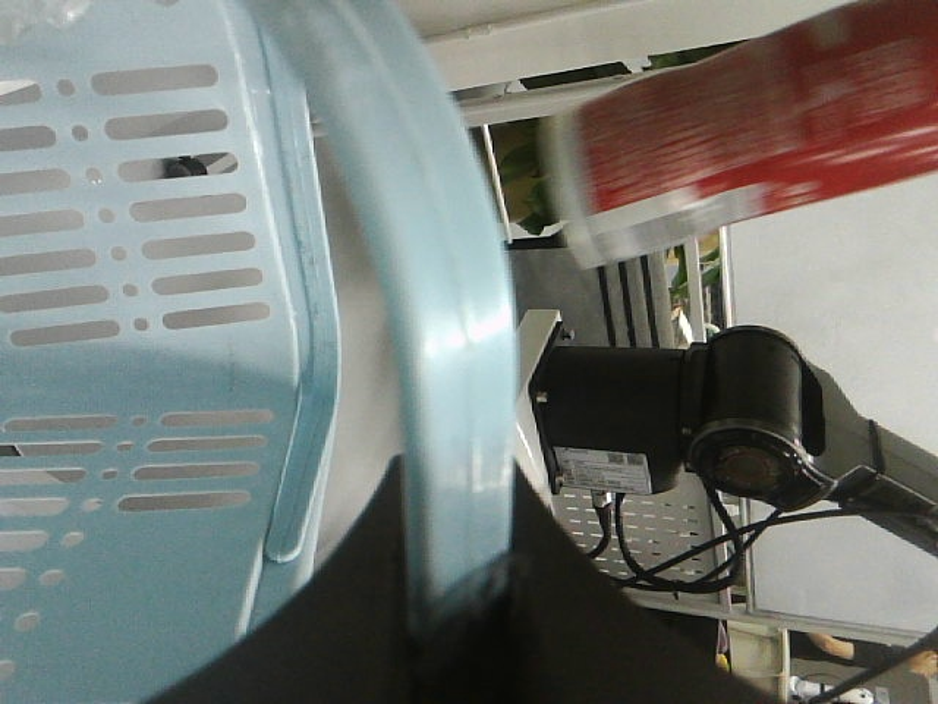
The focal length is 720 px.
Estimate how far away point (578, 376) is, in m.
0.455
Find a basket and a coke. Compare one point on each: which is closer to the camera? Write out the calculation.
Basket: at (148, 294), depth ≈ 27.0 cm
Coke: at (762, 123), depth ≈ 20.5 cm
Comparison: 20.5 < 27.0
Closer: coke
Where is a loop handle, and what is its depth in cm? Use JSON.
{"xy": [456, 338], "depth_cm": 7.3}
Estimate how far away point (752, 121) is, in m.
0.205
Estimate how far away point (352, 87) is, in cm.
7.1
